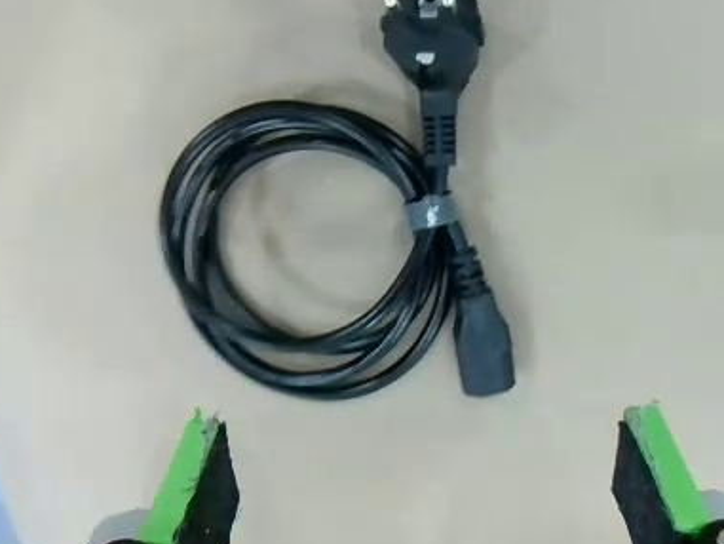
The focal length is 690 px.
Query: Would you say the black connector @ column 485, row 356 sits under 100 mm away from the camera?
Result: no
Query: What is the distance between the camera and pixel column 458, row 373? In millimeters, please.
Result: It's about 293 mm away.
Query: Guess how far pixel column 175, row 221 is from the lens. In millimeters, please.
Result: About 286 mm.
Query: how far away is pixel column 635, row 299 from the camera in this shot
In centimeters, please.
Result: About 26.7 cm.
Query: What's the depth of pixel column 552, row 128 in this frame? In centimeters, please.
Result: It's about 25.8 cm away.
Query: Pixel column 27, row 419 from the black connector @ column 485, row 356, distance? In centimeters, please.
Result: Straight line: 26.9 cm.
